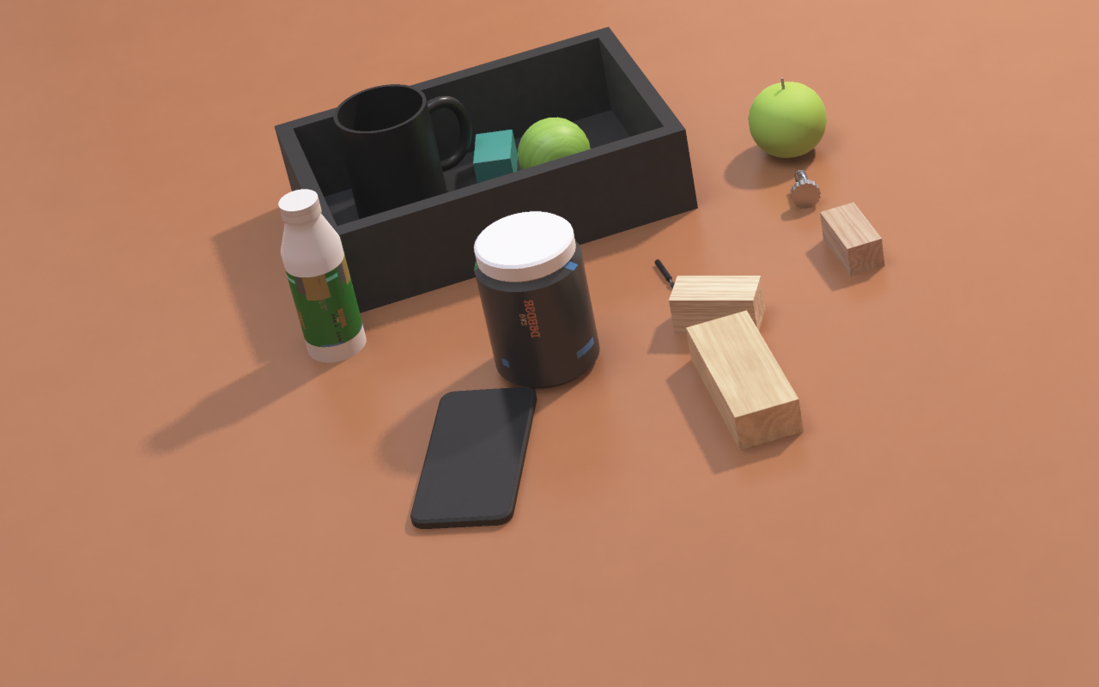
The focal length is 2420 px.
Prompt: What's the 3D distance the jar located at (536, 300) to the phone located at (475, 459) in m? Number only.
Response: 0.12

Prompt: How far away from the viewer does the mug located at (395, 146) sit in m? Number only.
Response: 1.96

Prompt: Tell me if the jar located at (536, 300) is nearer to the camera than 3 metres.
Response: Yes

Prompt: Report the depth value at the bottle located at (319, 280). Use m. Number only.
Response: 1.83

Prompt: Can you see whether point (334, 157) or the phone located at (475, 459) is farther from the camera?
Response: point (334, 157)

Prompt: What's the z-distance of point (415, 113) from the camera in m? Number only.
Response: 2.01

